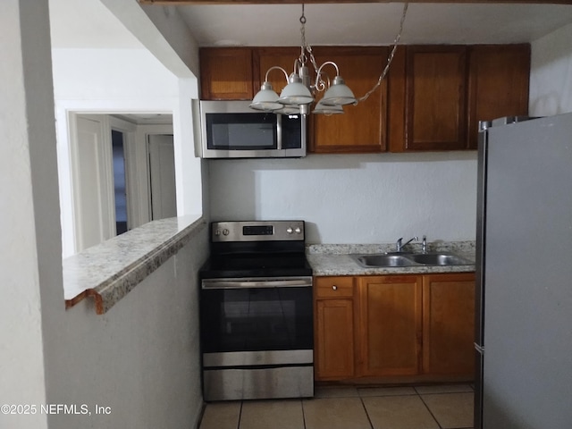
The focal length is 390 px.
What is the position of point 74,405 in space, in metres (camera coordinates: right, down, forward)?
(-0.46, 0.42, 0.84)

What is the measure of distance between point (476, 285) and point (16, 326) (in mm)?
1580

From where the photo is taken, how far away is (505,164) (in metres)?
1.40

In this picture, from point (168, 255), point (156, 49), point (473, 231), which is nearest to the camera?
point (168, 255)

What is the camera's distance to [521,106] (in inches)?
102

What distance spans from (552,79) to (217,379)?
277 centimetres

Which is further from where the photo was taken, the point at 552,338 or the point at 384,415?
the point at 384,415

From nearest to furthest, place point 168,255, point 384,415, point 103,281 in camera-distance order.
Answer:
1. point 103,281
2. point 168,255
3. point 384,415

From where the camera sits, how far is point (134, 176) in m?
3.93

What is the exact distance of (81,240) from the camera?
282cm

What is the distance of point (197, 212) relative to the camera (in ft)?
8.32

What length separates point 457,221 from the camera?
2.90 metres

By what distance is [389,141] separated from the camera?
8.50 ft

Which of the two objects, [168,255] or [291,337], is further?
[291,337]

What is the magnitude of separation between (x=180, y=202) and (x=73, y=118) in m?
0.96

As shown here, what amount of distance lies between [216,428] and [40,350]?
5.62 feet

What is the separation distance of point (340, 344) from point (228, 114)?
1613 mm

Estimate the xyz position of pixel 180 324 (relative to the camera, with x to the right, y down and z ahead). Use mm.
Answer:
(-509, 530, 1854)

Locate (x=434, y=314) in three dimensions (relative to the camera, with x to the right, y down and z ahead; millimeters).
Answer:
(936, 627, 2426)

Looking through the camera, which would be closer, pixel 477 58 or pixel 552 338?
pixel 552 338

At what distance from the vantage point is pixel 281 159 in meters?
2.83

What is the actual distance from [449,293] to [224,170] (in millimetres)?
1733

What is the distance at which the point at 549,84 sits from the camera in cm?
242
